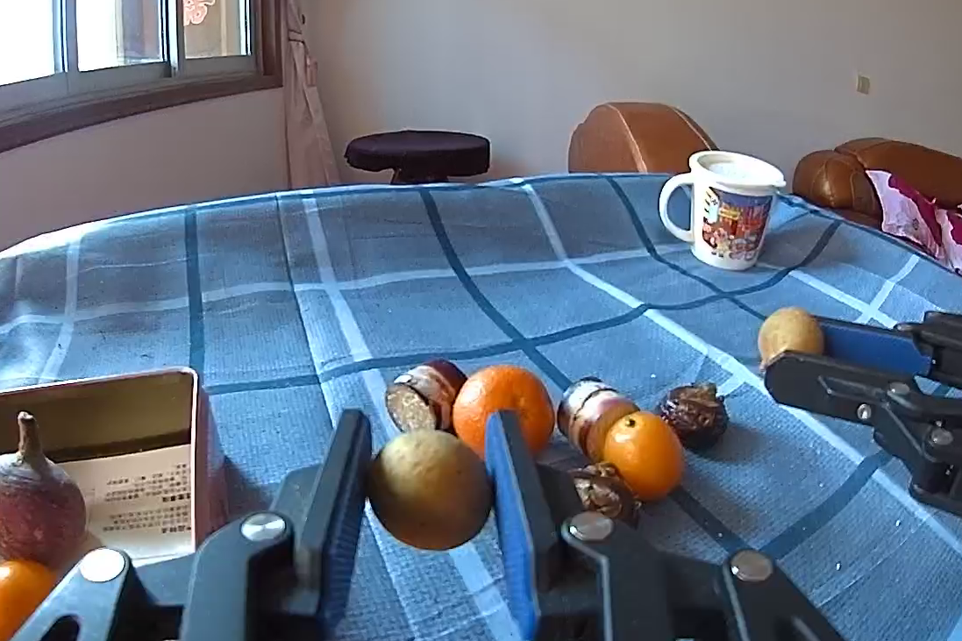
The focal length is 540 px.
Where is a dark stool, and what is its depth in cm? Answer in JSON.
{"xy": [420, 154], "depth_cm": 205.7}
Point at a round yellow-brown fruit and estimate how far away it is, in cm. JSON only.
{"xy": [430, 491], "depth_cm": 9.9}
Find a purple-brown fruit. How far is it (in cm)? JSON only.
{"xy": [25, 502], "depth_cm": 14.8}
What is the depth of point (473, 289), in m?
0.412
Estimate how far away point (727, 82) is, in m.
2.180
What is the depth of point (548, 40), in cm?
228.4
